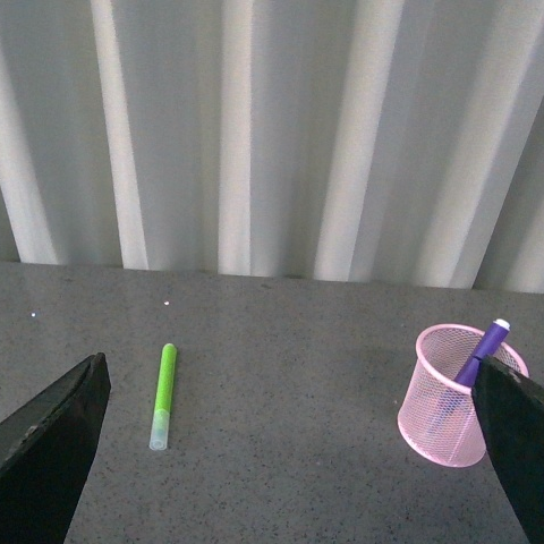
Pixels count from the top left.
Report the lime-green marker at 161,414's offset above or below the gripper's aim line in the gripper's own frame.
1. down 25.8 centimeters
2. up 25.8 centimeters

1.

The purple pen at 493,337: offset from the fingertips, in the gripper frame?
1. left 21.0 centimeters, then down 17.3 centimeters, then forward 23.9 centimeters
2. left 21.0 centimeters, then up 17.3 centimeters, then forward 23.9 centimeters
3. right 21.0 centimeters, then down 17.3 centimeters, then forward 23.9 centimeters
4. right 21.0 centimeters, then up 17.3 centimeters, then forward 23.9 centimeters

3.

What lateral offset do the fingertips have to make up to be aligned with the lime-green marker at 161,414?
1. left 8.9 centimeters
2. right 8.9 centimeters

1.

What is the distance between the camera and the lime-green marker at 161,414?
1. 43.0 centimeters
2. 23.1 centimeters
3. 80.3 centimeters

1.

